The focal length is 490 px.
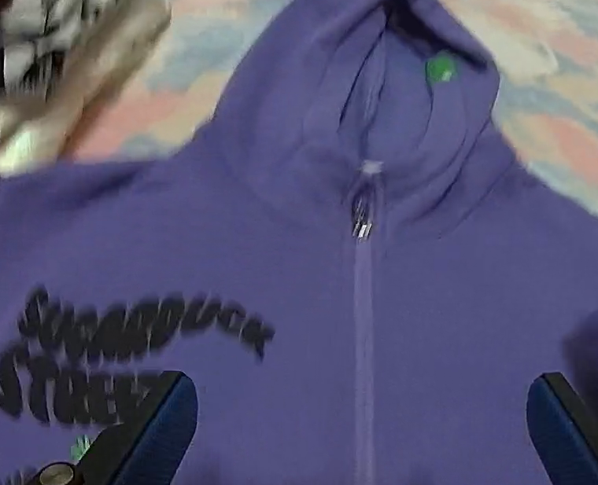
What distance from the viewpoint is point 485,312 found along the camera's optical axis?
0.809ft

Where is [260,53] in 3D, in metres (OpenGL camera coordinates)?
(-0.032, 0.144, -0.351)

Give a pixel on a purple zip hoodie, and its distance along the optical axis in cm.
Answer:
(359,269), 26.3 cm

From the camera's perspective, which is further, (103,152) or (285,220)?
(103,152)

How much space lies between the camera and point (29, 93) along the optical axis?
10.19 inches

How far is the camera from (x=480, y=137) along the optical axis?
12.46 inches

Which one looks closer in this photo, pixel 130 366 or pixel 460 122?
pixel 130 366

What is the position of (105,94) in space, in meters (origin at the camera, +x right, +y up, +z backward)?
(-0.157, 0.117, -0.354)

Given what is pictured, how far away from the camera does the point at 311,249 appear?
0.877ft

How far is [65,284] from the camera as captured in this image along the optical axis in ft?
0.776

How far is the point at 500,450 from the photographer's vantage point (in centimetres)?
19.4

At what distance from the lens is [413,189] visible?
29.4cm

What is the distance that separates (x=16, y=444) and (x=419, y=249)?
0.236m

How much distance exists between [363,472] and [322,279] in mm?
104

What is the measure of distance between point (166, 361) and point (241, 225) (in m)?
0.090

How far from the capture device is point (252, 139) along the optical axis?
30.3 centimetres

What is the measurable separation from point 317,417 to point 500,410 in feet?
0.288

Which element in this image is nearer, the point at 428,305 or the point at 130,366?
the point at 130,366
